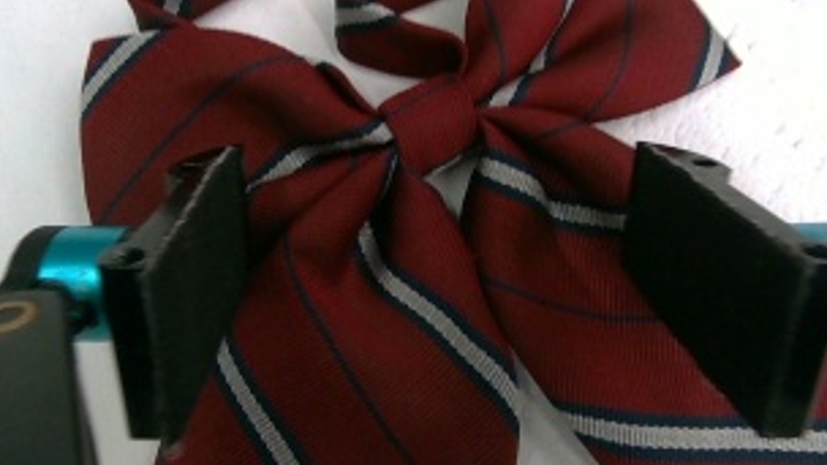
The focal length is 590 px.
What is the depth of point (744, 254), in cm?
6.8
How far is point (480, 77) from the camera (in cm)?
9.7
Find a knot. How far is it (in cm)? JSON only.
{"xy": [428, 112], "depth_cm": 9.4}
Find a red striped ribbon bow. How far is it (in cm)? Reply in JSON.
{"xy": [412, 297], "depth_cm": 9.1}
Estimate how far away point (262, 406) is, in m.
0.090
